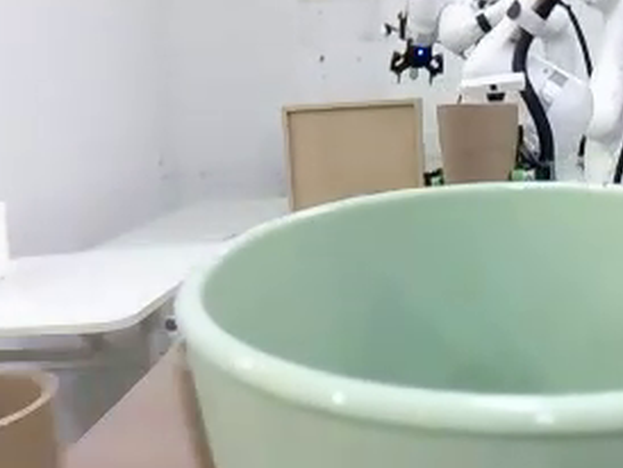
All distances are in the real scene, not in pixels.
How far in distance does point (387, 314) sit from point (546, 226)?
0.026 meters

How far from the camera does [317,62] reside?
3.616 m

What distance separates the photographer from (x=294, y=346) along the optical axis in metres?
0.107

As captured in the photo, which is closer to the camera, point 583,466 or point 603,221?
point 583,466

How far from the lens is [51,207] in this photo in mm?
2502

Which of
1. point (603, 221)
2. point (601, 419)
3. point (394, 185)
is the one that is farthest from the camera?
point (394, 185)

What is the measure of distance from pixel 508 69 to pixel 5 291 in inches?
39.38

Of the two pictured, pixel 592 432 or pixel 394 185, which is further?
pixel 394 185

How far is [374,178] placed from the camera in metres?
2.360

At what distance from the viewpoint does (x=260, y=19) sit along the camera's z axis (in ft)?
11.750

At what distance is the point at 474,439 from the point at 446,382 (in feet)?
0.211

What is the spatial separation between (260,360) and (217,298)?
0.025m

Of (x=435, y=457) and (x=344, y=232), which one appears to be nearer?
(x=435, y=457)

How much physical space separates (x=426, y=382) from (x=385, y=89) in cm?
359.4

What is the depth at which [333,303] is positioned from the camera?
4.36 inches

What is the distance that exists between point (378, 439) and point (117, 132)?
3.122 meters

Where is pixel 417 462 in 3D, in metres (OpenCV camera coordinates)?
(0.008, 0.017, 0.058)

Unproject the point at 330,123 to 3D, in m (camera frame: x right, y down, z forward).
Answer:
(0.052, -0.320, 2.384)

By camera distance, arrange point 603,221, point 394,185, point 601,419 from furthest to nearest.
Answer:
point 394,185
point 603,221
point 601,419

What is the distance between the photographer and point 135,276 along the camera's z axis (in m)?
1.553

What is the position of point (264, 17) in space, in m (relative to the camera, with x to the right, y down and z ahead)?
(-0.222, -0.958, 3.578)

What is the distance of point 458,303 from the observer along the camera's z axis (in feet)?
0.387

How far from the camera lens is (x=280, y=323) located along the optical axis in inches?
4.10
